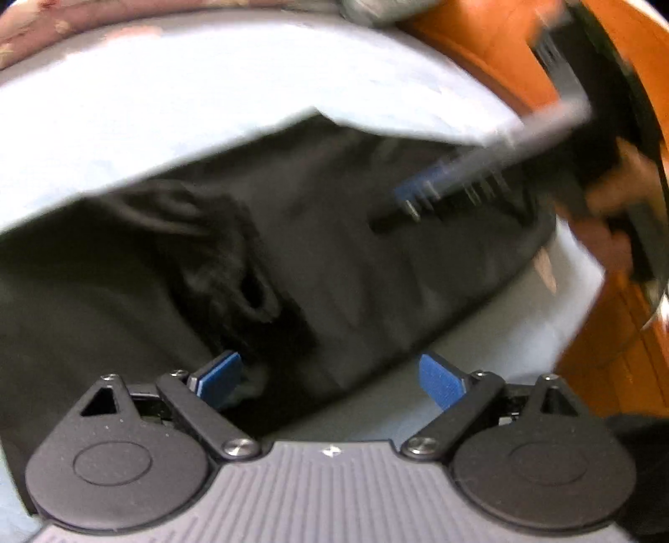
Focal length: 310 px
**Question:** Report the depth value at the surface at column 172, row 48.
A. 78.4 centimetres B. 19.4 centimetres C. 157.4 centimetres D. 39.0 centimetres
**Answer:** D.

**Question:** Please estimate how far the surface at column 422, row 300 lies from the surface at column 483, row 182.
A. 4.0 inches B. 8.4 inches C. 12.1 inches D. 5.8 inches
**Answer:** D.

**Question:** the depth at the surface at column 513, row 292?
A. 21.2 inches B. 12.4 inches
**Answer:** B.

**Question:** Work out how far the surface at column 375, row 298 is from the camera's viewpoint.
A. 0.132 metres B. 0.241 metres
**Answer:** B.

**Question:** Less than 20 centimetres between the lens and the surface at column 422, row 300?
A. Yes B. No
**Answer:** B.

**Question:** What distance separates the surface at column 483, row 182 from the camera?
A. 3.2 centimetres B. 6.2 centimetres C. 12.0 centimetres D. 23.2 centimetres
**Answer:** C.

